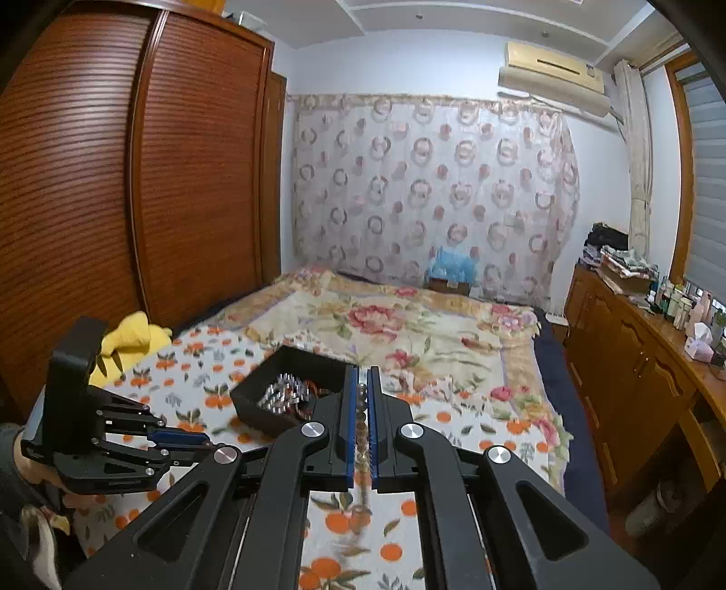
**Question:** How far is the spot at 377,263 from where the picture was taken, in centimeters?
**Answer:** 225.6

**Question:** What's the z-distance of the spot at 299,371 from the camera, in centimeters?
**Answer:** 41.6

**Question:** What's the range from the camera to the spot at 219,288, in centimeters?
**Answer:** 120.9

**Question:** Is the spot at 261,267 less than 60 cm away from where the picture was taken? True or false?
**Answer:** False.

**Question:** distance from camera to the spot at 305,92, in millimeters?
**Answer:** 1869

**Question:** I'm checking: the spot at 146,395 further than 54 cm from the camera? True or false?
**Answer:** False.

